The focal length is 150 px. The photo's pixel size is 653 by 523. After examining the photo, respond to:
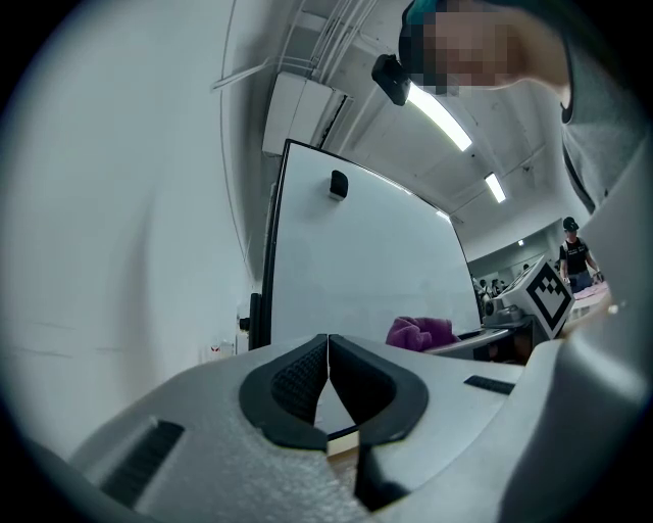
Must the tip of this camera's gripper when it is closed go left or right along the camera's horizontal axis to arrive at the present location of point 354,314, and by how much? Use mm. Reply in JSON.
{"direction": "right", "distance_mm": 62}

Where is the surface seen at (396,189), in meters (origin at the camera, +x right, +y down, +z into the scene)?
(0.357, -0.341, 0.691)

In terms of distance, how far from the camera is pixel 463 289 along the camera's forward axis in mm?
653

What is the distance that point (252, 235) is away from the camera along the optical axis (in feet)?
11.886

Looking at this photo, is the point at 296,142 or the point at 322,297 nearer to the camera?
the point at 322,297

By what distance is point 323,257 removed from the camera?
36.9 cm

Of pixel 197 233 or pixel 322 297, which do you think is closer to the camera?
pixel 322 297

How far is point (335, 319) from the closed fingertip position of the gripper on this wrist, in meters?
0.228

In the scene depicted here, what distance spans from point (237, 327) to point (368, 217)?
98.17 inches

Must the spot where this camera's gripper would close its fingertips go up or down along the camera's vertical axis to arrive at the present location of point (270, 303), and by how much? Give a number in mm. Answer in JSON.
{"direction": "down", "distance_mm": 35}

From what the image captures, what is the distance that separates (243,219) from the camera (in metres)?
2.176

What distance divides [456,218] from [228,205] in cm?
529.4

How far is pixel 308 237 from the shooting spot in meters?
0.373

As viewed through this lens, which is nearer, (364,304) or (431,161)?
(364,304)

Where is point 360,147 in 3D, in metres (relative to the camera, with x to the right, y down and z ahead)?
(0.559, -1.709, 2.059)

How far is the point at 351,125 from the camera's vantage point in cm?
142.3

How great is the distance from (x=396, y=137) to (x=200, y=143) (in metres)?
2.491

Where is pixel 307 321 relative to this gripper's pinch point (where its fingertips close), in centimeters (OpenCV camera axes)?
(-4.2, 7.5, 18.7)

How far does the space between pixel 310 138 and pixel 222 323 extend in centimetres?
217.7

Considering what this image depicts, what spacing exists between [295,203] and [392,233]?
353 millimetres

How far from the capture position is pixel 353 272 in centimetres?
38.9

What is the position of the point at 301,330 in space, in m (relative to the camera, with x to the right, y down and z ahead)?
(-0.045, 0.143, 0.285)

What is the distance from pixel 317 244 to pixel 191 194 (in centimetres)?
73.1

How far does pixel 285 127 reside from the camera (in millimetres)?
1267

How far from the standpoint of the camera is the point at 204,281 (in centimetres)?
90.0

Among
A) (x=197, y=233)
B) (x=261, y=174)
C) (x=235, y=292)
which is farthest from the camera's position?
(x=261, y=174)

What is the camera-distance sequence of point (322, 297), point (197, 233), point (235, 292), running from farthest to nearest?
point (235, 292) > point (197, 233) > point (322, 297)
